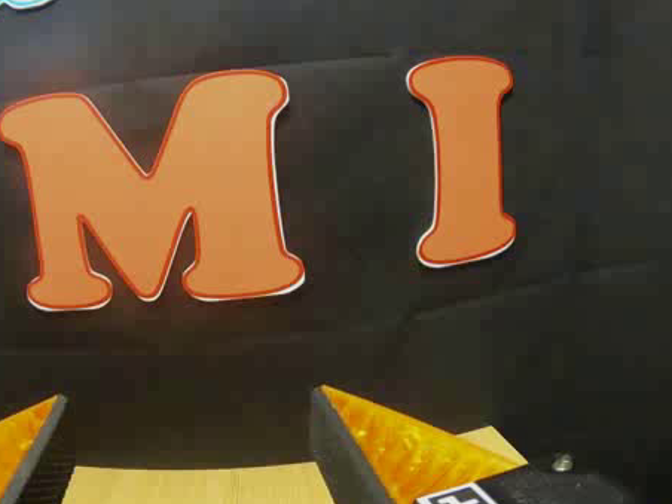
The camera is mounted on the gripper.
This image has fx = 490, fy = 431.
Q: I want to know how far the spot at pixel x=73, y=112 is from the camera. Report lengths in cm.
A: 46.5 cm.
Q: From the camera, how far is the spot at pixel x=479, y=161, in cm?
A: 61.0 cm.
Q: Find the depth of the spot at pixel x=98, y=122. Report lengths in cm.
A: 47.6 cm.
